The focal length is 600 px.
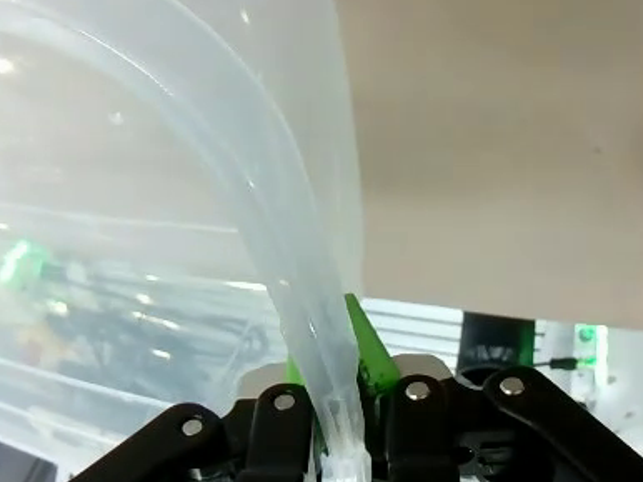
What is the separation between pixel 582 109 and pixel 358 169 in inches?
5.04

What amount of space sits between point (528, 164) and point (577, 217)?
0.160 feet

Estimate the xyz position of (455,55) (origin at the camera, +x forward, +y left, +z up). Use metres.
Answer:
(0.278, -0.065, 0.089)

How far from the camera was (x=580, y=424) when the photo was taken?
9.6cm

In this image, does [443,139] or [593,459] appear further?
[443,139]

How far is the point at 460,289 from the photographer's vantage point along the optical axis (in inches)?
15.59

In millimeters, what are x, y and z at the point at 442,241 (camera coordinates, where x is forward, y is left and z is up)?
(370, -75, -1)

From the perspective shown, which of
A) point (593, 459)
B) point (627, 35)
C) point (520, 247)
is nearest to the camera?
point (593, 459)

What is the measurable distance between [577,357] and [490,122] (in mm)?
368

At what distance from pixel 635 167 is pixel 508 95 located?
8.4 centimetres

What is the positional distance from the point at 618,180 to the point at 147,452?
0.954 feet

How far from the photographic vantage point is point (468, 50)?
0.27 meters

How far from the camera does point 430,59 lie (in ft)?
0.93

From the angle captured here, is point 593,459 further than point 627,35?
No

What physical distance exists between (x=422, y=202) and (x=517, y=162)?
0.207 ft

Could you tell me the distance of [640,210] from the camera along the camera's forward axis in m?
0.31

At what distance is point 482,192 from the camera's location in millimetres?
334

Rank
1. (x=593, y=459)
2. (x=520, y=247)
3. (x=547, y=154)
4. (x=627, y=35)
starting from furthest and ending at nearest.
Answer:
(x=520, y=247) > (x=547, y=154) > (x=627, y=35) > (x=593, y=459)

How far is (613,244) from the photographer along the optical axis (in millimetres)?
335

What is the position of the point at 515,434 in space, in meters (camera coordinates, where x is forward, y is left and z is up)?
(0.102, -0.035, -0.035)

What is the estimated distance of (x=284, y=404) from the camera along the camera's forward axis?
4.36 inches

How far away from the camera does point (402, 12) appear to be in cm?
26.9
